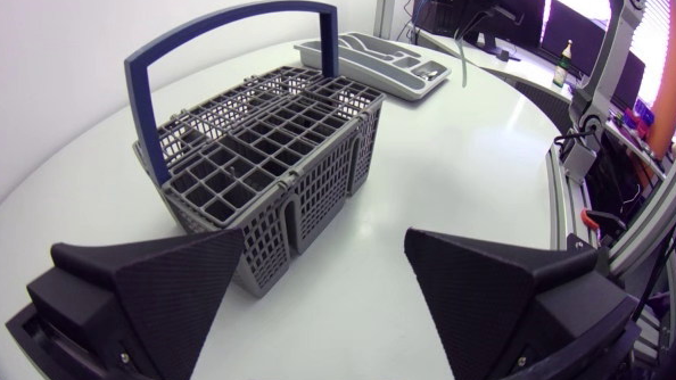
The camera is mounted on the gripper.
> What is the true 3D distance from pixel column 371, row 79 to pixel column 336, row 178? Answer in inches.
14.7 in
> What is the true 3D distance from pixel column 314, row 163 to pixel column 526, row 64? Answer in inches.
67.3 in
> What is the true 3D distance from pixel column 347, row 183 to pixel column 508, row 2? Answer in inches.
13.9 in
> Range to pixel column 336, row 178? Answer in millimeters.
247 mm
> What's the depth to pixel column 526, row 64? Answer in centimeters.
114.8 cm
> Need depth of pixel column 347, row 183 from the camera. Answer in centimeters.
28.5 cm
